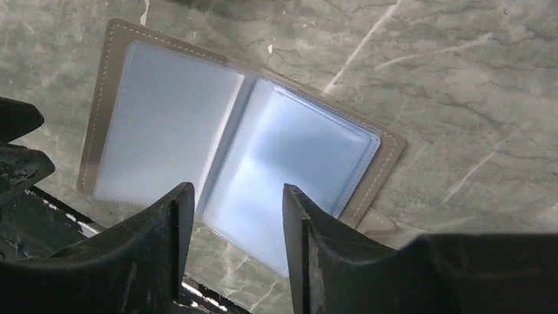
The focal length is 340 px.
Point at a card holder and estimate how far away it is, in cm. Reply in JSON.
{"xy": [202, 121], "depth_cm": 18.2}
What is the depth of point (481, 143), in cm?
14.8
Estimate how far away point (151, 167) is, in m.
0.183
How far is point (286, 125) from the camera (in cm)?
17.4
